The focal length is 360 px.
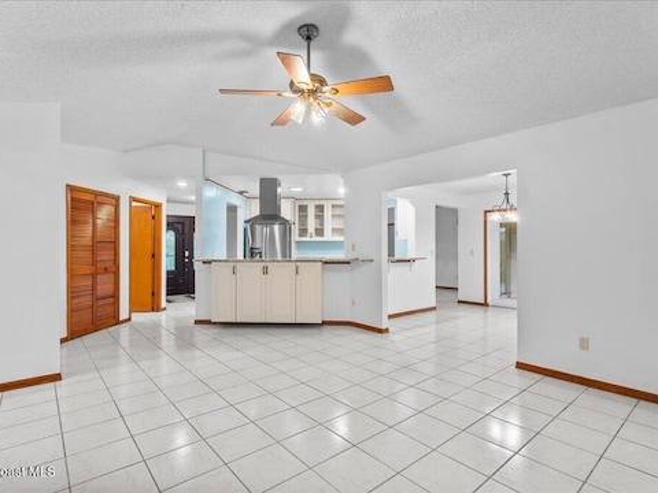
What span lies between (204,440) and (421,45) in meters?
2.88

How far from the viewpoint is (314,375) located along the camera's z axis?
3178 millimetres

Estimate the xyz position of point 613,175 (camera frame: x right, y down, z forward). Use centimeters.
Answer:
(228, -57, 281)

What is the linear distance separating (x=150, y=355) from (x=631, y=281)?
4462 mm

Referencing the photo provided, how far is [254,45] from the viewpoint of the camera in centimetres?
259

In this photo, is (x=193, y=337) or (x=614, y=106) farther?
(x=193, y=337)

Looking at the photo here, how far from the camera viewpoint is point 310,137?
171 inches

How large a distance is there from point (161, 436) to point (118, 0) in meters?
2.56

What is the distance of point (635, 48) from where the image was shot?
2185 millimetres

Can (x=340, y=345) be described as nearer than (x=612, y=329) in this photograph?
No

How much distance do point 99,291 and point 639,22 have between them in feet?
19.6

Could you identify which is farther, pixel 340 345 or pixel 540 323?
pixel 340 345

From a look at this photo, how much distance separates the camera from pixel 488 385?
294 centimetres

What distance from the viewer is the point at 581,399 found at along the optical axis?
8.78 feet

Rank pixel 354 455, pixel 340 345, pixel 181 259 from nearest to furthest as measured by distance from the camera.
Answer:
pixel 354 455 → pixel 340 345 → pixel 181 259

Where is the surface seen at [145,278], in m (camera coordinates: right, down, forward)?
(-3.13, 0.55, 6.30)

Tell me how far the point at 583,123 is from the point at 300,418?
10.6 ft

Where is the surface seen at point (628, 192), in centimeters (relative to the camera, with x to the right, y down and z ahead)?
(235, -42, 274)

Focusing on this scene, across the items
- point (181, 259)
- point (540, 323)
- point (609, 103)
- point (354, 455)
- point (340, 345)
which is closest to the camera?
point (354, 455)

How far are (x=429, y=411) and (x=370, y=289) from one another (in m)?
2.54

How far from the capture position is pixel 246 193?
24.2ft

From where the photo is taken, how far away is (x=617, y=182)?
2.79m

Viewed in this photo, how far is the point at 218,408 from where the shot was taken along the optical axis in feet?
8.38
